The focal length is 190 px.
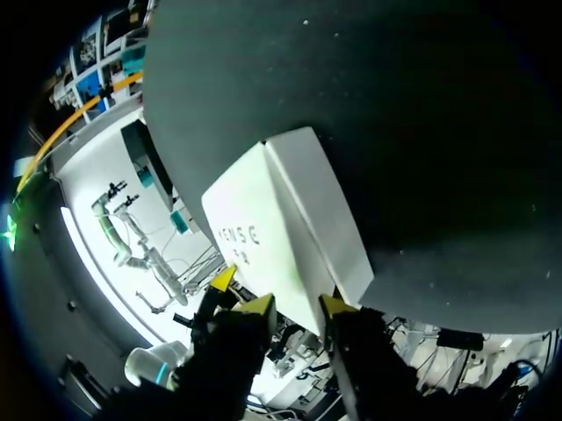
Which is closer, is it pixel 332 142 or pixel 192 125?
pixel 332 142

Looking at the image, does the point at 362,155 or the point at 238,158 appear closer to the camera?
the point at 362,155

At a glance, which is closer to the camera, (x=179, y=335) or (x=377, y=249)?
(x=377, y=249)

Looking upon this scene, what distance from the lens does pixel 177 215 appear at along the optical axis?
2.352 metres

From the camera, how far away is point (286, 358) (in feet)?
9.208

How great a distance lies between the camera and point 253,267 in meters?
0.173

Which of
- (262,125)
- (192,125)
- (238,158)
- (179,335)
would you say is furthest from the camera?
(179,335)

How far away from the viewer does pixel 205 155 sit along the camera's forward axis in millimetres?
252

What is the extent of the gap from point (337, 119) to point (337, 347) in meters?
0.120

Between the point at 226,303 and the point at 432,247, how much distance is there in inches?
78.64

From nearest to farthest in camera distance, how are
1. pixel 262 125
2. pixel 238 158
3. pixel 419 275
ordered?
pixel 419 275 < pixel 262 125 < pixel 238 158

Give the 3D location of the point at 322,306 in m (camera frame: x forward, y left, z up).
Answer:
(0.096, -0.017, -0.046)

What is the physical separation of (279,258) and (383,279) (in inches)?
3.97

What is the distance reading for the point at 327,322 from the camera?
0.085 m

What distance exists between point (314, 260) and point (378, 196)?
2.30 inches

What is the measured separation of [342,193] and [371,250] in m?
0.055

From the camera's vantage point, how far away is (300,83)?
0.304ft

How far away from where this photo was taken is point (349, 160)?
108 millimetres

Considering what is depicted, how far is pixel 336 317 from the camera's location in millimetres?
81

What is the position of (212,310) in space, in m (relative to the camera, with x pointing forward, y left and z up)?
(0.202, 0.104, -0.111)

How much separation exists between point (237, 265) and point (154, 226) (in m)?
3.058

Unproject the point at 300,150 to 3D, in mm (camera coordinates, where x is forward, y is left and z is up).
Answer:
(104, -4, 44)

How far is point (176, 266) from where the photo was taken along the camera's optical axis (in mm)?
2556
